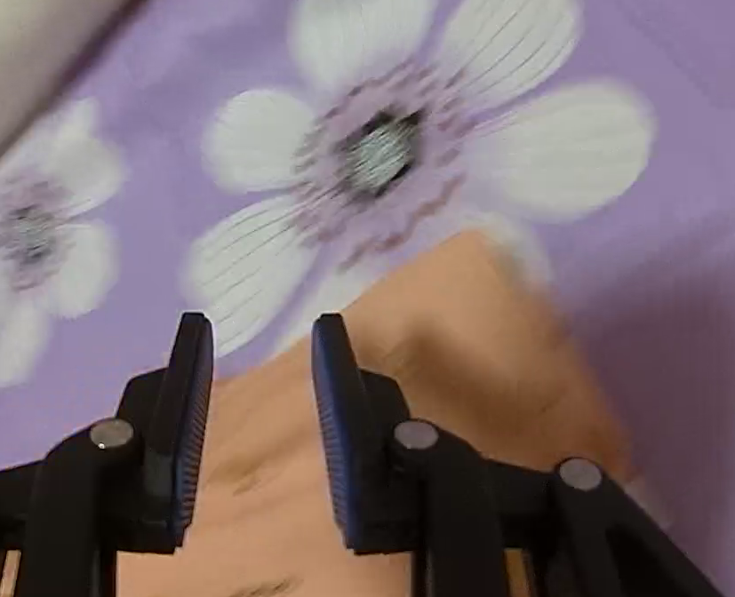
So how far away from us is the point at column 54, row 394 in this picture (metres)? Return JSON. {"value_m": 0.303}
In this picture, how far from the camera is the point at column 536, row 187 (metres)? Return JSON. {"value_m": 0.205}
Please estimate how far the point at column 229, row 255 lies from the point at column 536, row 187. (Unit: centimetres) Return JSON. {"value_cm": 15.5}
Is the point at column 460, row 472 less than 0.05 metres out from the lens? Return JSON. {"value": false}
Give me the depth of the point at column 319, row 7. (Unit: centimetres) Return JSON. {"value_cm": 28.1}
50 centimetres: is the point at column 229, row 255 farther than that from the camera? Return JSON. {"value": false}
